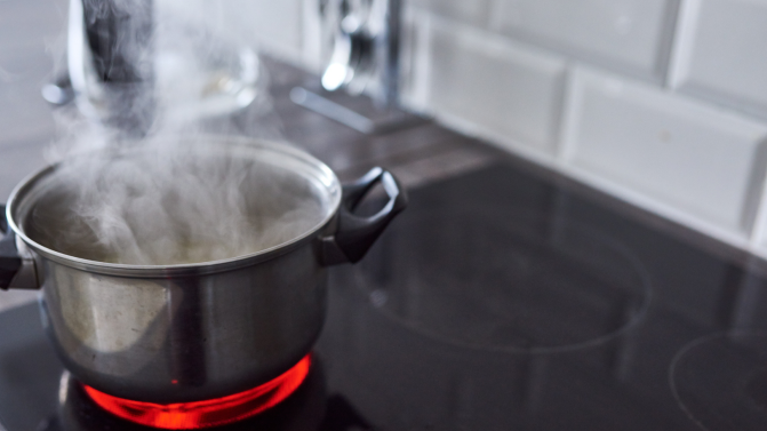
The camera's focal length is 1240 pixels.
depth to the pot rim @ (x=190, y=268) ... 70.3cm
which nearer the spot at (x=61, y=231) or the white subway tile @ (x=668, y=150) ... the spot at (x=61, y=231)
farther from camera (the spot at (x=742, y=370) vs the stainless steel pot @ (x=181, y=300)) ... the spot at (x=742, y=370)
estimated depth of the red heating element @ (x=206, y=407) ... 78.6cm
